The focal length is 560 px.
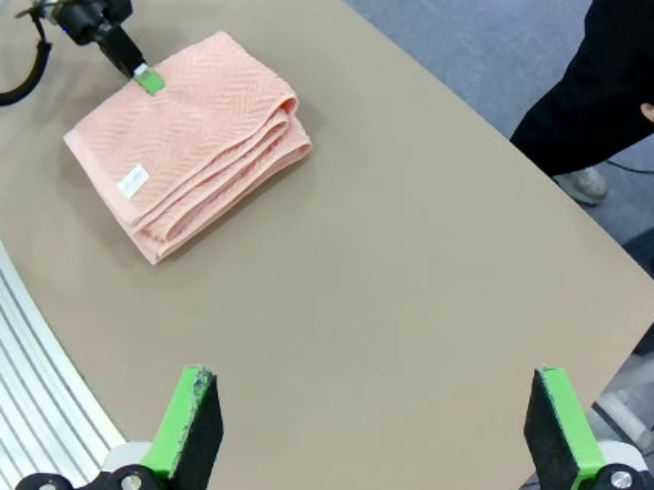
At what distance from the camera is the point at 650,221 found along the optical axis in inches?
64.63

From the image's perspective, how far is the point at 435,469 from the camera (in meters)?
0.565

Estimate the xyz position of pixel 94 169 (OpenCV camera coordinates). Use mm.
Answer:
(-283, -89, 631)

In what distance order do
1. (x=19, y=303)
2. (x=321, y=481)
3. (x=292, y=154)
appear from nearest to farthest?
(x=321, y=481) → (x=292, y=154) → (x=19, y=303)

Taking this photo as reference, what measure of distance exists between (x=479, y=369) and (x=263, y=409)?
0.245m

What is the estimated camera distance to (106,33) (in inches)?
24.33

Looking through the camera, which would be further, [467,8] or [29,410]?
[467,8]

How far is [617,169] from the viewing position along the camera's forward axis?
5.582 feet

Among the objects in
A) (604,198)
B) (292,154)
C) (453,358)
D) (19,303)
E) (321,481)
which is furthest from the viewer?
(604,198)

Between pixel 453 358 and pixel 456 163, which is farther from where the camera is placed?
pixel 456 163

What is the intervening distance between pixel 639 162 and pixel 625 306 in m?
1.351

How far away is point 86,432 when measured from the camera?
71.6 cm

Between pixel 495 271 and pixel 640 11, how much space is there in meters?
0.495

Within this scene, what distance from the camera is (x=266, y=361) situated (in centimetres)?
60.7

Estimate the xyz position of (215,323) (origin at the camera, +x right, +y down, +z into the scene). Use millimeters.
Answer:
(-127, 89, 623)

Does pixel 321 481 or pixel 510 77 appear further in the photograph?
pixel 510 77

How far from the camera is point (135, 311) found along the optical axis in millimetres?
627

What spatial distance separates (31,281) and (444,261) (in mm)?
515

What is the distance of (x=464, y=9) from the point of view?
1907 millimetres

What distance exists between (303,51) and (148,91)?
22.8 centimetres

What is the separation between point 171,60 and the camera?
0.680 m

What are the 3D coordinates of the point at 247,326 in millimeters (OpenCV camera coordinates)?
(-90, 92, 621)

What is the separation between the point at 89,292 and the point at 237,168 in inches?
9.30
